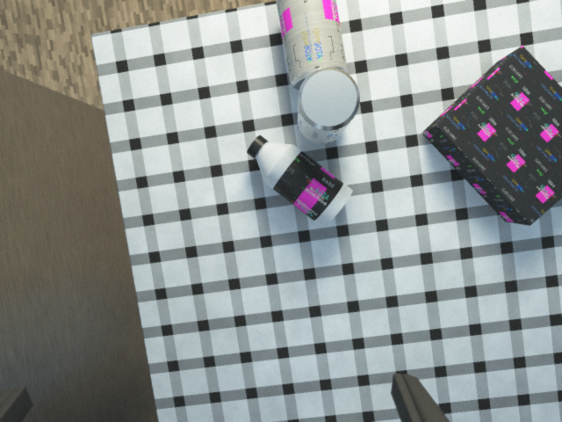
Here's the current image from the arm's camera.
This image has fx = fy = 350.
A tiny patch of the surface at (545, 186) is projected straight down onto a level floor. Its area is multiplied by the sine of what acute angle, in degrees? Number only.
90

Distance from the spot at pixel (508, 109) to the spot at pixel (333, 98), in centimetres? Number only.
22.8

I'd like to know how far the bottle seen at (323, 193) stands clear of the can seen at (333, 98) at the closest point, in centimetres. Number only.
1.9

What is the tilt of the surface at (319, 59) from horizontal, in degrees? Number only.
0

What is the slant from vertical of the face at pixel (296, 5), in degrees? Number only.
65

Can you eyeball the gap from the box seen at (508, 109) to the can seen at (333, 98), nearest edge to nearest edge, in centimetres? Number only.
10.5

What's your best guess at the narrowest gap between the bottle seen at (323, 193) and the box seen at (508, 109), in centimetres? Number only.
12.5

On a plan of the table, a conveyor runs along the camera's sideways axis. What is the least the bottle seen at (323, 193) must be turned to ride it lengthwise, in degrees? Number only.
38

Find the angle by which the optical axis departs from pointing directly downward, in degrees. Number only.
5

